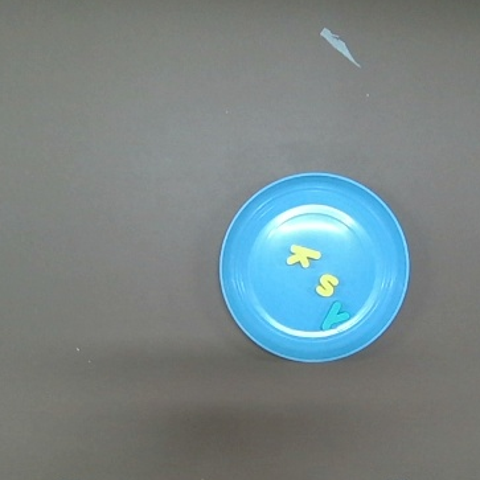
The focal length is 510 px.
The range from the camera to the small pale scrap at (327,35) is 53.6 cm.
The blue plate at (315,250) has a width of 19.7 cm.
